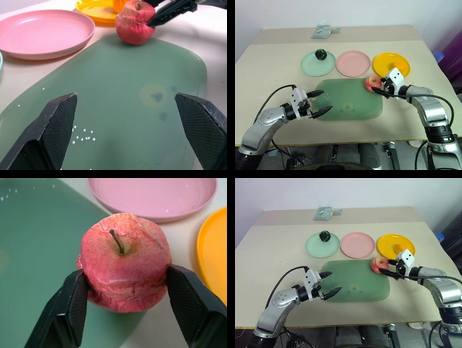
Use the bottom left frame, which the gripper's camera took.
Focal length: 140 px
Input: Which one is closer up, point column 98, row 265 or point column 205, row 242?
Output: point column 98, row 265
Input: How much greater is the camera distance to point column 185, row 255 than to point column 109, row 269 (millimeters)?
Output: 92 millimeters
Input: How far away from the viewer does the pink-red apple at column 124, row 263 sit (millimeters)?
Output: 82 millimeters
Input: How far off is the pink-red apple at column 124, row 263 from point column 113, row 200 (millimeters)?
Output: 174 millimeters
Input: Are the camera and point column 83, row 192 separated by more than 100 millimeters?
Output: yes
